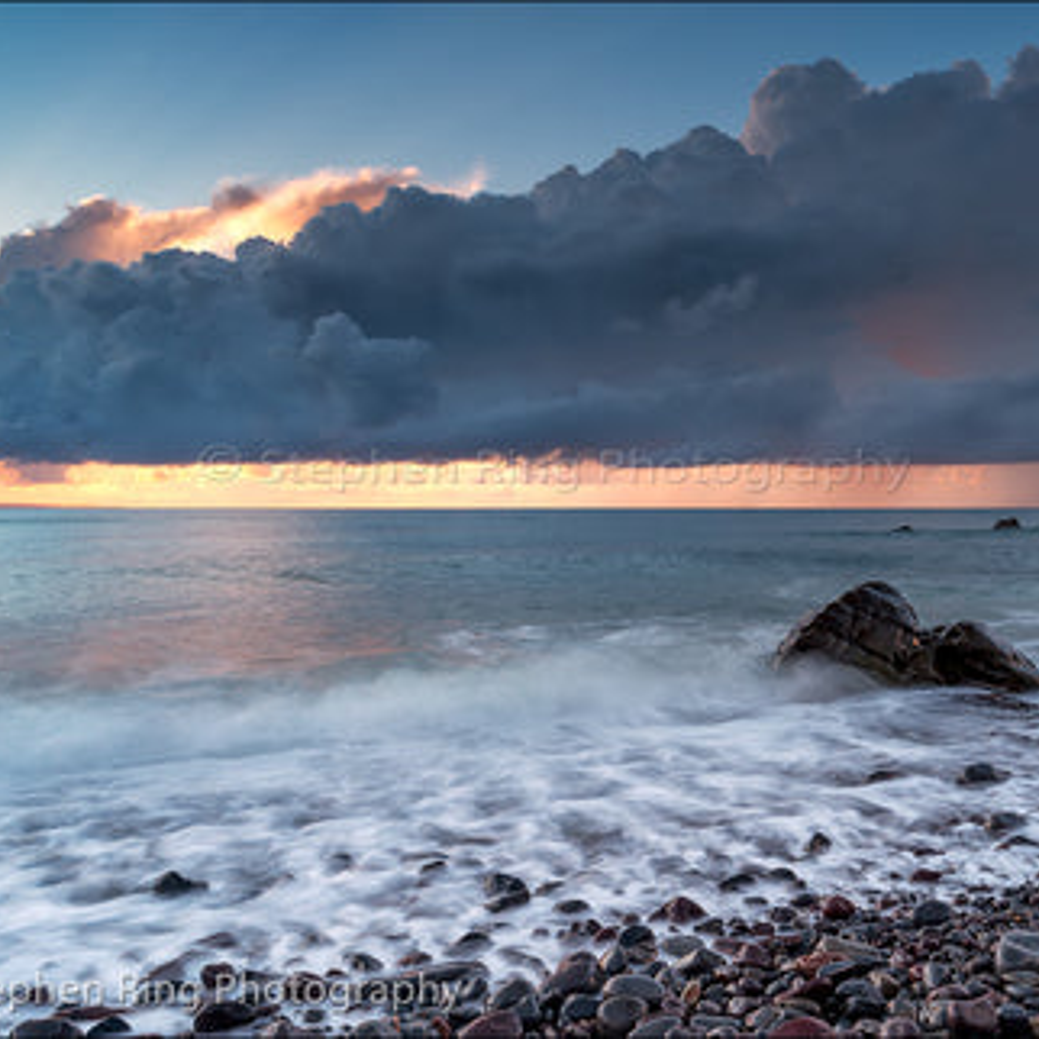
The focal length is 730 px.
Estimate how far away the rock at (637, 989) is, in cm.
346.1
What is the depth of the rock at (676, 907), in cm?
436.7
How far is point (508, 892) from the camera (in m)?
4.730
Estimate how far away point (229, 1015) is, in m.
3.459
